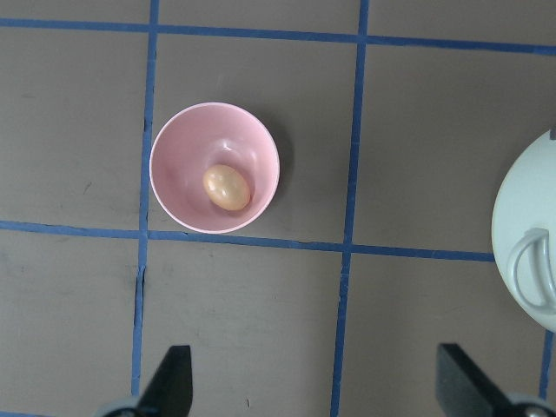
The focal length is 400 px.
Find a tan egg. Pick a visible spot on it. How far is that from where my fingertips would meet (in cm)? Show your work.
Where the fingertips would meet: at (311, 354), depth: about 16.0 cm
Tan egg: at (227, 188), depth: about 42.9 cm
Forward = object depth - fingertip depth = 42.9 - 16.0 = 26.9 cm
Right of the fingertips: about -7.0 cm
Down from the fingertips: about -7.9 cm
Total distance = sqrt(forward^2 + right^2 + down^2) = sqrt(26.9^2 + (-7.0)^2 + (-7.9)^2) = 28.9 cm
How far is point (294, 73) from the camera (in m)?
0.459
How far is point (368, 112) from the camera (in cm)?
45.8
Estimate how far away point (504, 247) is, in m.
0.413
